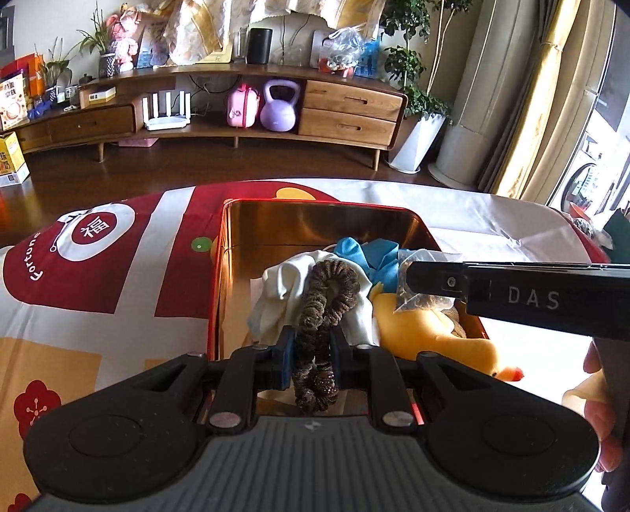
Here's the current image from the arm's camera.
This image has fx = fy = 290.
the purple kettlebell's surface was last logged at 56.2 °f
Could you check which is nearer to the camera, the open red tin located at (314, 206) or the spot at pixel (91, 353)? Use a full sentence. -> Between the open red tin located at (314, 206) and the spot at pixel (91, 353), the one closer to the camera is the spot at pixel (91, 353).
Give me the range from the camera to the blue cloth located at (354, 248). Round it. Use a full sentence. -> In camera coordinates, the blue cloth located at (354, 248) has a depth of 23 centimetres.
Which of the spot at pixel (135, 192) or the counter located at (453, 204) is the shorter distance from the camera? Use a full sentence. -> Depth-wise, of the spot at pixel (135, 192) and the counter located at (453, 204), the nearer is the counter located at (453, 204).
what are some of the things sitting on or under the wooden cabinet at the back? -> a white router, a purple kettlebell, potted plants, a pink figure
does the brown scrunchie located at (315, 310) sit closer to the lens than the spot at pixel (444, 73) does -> yes
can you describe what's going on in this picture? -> a black gripper is reaching over a red-rimmed box holding a fuzzy brown loop, some white and blue fabric and a yellow toy. the box sits on a table with a colorful patterned cover. behind it there's a long wooden cabinet with plants and household items.
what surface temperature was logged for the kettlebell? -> 56.2 °f
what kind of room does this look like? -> a home living room
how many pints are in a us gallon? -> 8 pints
